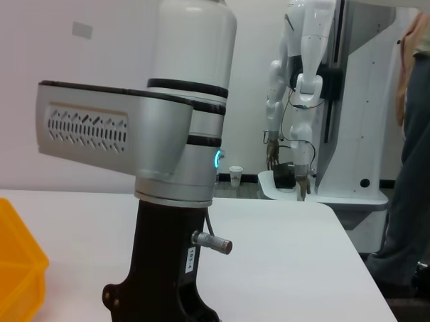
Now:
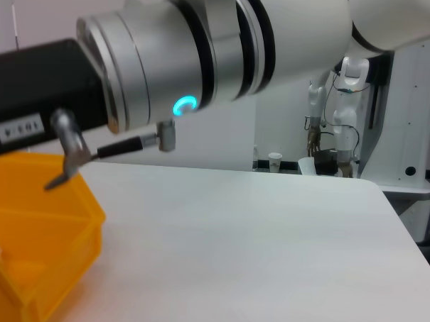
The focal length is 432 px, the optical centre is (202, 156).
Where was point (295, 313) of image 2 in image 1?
out of view
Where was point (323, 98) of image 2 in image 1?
[280, 113]
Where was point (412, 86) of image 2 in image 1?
[364, 101]
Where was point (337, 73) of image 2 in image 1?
[293, 89]
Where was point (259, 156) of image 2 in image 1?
[220, 170]
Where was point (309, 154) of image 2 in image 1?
[268, 168]
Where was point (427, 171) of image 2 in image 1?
[381, 181]
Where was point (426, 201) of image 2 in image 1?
[381, 212]
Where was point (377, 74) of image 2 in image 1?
[330, 90]
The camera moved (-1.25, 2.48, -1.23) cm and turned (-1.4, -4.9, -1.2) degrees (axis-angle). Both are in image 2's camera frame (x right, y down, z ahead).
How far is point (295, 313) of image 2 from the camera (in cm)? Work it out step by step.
In image 1: out of view, so can't triangulate
Depth by eye ≈ 38.8 cm
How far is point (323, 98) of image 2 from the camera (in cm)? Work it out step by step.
In image 1: (280, 113)
Lens distortion: small
With the camera's turn undone = (280, 113) rotated by (1.4, 4.9, 1.2) degrees = (320, 103)
Shift in y = 103 - 98 = 5 px, too small to triangulate
Depth by eye ≈ 221.5 cm
